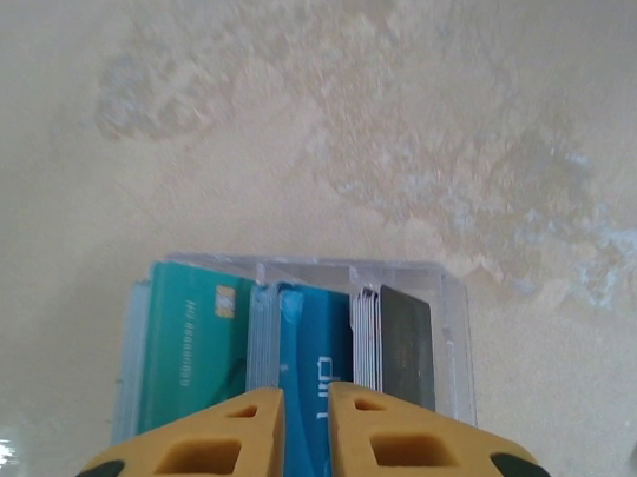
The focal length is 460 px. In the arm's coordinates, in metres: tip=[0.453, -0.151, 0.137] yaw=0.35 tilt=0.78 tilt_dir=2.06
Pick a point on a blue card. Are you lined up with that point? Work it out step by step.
Blue card: at (315, 346)
Where the gripper would land if lowered vertically: (336, 394)
Error right in the picture ≈ -0.005 m
Error up in the picture ≈ 0.017 m
Picture right, in the arm's axes = (cos(yaw), sin(yaw)) = (cos(0.35), sin(0.35)) = (0.939, 0.343)
Picture up, in the arm's axes = (-sin(yaw), cos(yaw)) = (-0.343, 0.939)
Move = error right · picture right + error up · picture up = -0.005 · (0.939, 0.343) + 0.017 · (-0.343, 0.939) = (-0.011, 0.014) m
Goal = tip + move = (0.453, -0.151) + (-0.011, 0.014) = (0.442, -0.137) m
Length of the move = √((-0.011)² + 0.014²) = 0.018 m
Lined up (within 0.02 m)? 0.018 < 0.02, so yes
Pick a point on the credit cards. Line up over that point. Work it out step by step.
Credit cards: at (191, 323)
Where the gripper would land if lowered vertically: (336, 394)
Error right in the picture ≈ -0.044 m
Error up in the picture ≈ 0.023 m
Picture right, in the arm's axes = (cos(yaw), sin(yaw)) = (cos(0.35), sin(0.35)) = (0.939, 0.343)
Picture up, in the arm's axes = (-sin(yaw), cos(yaw)) = (-0.343, 0.939)
Move = error right · picture right + error up · picture up = -0.044 · (0.939, 0.343) + 0.023 · (-0.343, 0.939) = (-0.049, 0.007) m
Goal = tip + move = (0.453, -0.151) + (-0.049, 0.007) = (0.404, -0.144) m
Length of the move = √((-0.049)² + 0.007²) = 0.049 m
Already lined up (within 0.02 m)? 0.049 ≥ 0.02, so no
